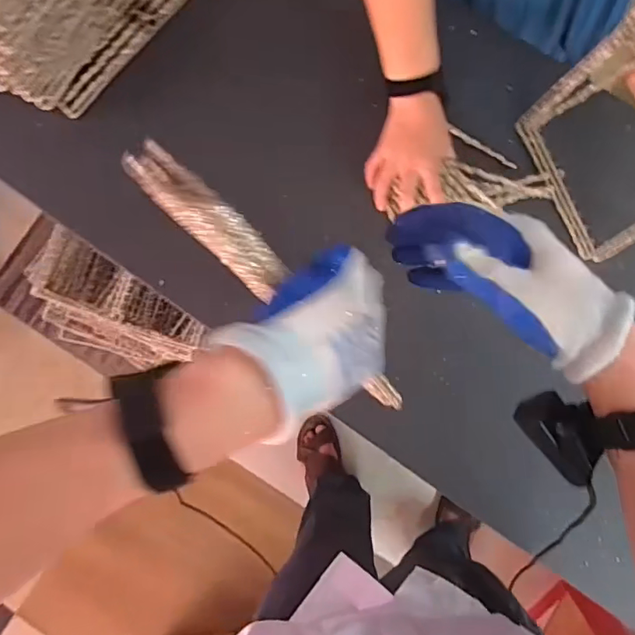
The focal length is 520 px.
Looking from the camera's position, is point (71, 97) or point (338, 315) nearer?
point (338, 315)

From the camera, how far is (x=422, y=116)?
0.63m

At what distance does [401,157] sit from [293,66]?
0.697ft

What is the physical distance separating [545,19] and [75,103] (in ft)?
2.41

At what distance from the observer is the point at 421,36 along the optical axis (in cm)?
59.2

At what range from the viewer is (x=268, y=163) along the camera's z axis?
719 mm

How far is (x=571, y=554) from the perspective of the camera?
0.62 metres

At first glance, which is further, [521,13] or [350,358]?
[521,13]

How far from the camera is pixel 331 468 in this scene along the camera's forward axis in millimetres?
1306

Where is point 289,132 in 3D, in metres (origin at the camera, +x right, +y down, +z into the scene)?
(-0.029, -0.252, 0.731)

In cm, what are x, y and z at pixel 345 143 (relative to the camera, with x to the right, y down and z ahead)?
(4.8, -24.7, 74.7)

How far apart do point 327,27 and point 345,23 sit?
0.03 m

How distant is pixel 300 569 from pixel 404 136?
694mm

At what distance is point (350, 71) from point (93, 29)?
0.35 meters

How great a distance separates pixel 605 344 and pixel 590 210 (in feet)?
1.62

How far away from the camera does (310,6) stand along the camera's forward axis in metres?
0.73

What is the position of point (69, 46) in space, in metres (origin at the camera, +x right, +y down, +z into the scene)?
(-0.316, -0.362, 0.764)

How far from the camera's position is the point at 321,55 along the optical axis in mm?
733

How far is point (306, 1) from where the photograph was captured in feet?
2.40

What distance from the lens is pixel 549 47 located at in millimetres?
864

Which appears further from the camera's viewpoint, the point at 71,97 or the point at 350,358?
the point at 71,97
